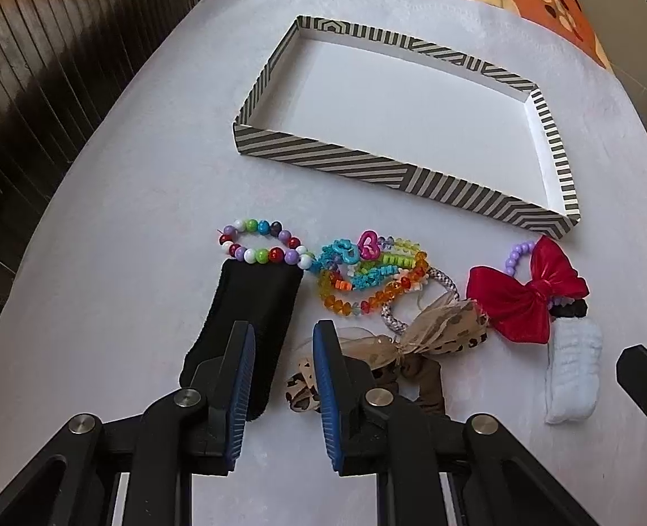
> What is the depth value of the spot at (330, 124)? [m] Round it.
Roughly 0.32 m.
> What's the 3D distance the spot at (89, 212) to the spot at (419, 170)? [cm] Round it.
28 cm or so.
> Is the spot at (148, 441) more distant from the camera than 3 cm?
Yes
